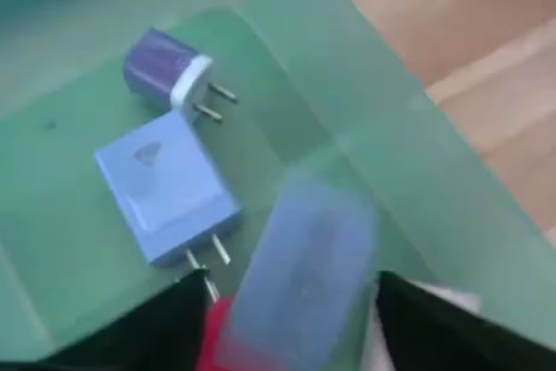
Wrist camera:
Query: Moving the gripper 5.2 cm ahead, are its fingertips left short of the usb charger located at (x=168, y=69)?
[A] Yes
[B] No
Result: A
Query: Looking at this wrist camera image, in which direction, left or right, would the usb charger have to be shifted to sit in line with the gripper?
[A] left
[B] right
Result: B
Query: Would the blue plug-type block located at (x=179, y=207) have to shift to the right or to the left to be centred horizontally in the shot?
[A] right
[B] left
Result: A
